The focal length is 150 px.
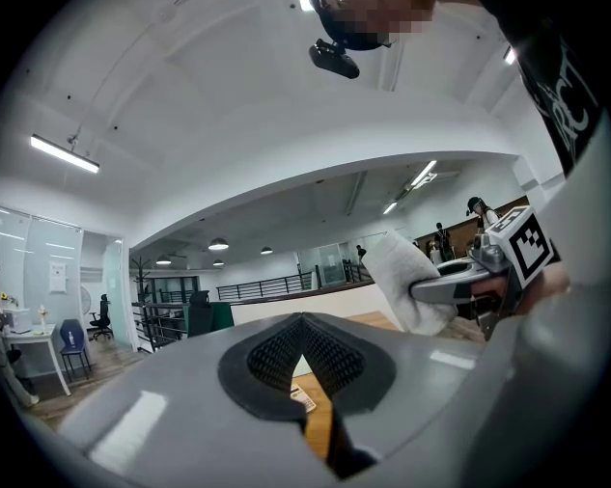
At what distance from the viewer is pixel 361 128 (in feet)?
4.36

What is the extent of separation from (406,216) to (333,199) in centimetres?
326.4

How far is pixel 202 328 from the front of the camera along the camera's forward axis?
44.38 inches

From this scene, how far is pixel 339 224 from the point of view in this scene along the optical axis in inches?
210.38

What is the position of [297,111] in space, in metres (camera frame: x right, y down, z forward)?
(-0.099, -1.704, 1.483)

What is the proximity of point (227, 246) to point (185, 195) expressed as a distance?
198.2 centimetres

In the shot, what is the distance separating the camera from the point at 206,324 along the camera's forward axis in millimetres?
1133

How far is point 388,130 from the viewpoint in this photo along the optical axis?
50.17 inches

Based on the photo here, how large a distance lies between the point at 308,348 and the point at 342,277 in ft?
18.73

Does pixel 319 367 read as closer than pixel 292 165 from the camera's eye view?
Yes

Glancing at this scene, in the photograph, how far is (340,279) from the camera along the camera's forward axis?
548.5 cm

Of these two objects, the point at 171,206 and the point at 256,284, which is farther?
the point at 256,284

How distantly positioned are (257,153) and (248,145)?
0.23 meters

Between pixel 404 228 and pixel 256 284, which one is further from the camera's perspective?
pixel 256 284

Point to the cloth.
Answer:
(398, 278)

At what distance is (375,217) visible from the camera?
17.087ft

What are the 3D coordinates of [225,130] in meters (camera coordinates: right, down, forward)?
(-1.199, -1.704, 1.693)

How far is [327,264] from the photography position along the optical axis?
5615 mm

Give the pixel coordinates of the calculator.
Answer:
(303, 396)
